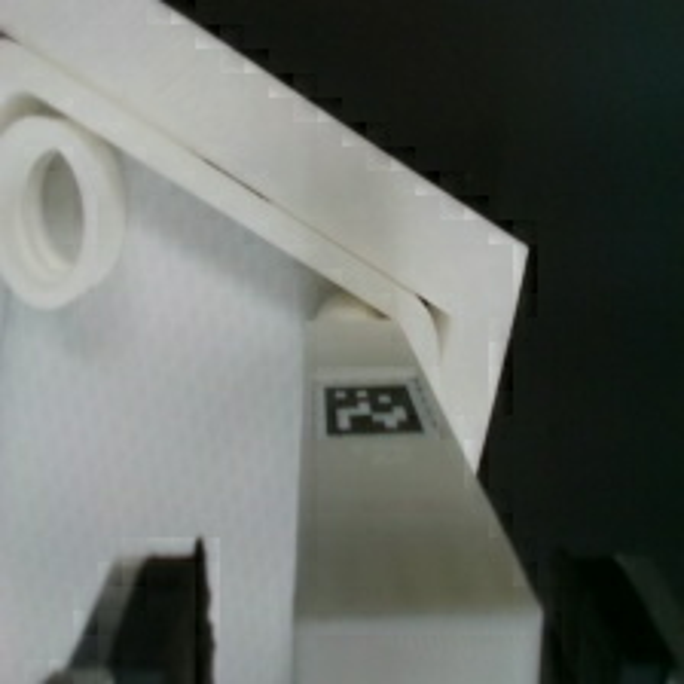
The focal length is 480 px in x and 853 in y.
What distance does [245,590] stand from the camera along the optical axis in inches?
7.77

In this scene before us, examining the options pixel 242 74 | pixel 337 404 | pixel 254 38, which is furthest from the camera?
pixel 254 38

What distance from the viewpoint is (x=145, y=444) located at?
0.188 m

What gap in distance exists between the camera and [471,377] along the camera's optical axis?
0.166m

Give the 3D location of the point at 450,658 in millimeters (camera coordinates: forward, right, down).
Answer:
(61, 13, 23)

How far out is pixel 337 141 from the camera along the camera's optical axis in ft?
0.504

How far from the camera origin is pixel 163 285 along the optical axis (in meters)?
0.181

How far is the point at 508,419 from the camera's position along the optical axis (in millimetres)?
197

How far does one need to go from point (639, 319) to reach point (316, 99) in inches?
5.46

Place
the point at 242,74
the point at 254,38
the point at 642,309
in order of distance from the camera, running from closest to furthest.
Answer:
the point at 242,74
the point at 254,38
the point at 642,309

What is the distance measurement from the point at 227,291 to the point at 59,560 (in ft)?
0.298

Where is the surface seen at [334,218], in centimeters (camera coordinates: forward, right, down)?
(15.7, -0.4, -2.2)

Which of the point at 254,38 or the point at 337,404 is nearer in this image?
the point at 337,404

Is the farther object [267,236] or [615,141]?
[615,141]

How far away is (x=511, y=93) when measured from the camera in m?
0.182

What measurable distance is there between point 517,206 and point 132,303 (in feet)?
0.485

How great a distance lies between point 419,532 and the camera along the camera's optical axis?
0.239 ft

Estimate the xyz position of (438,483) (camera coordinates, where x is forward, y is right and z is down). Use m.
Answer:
(0.083, 0.016, 0.014)

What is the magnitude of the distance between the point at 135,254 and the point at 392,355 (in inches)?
4.03

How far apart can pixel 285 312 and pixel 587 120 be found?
123mm

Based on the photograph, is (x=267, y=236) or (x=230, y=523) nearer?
(x=267, y=236)

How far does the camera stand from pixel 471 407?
167 mm

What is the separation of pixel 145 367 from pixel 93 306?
0.87 inches
